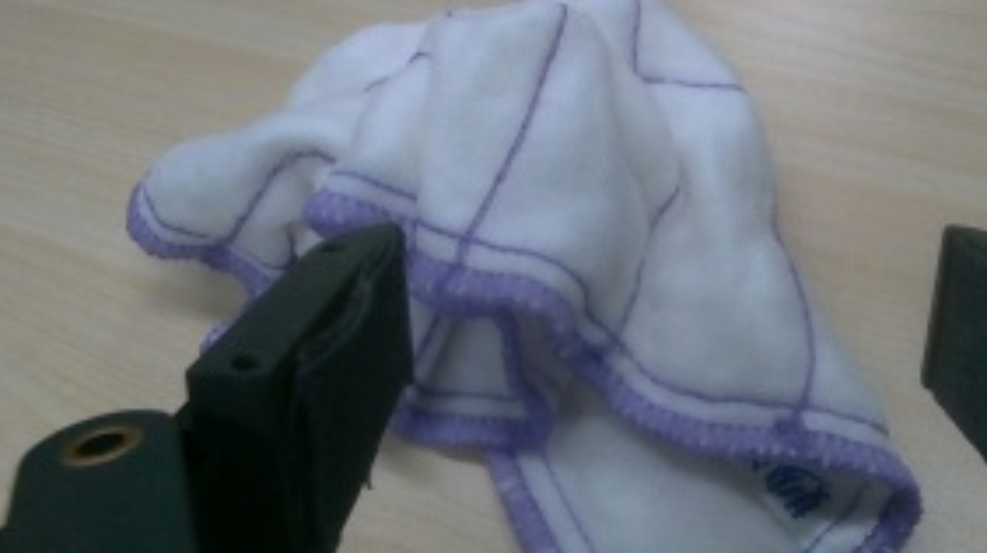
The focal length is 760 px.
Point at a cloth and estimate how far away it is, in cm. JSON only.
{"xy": [533, 127], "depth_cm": 14.6}
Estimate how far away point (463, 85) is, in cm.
14.8
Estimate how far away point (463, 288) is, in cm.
13.5
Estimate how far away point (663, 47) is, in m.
0.18
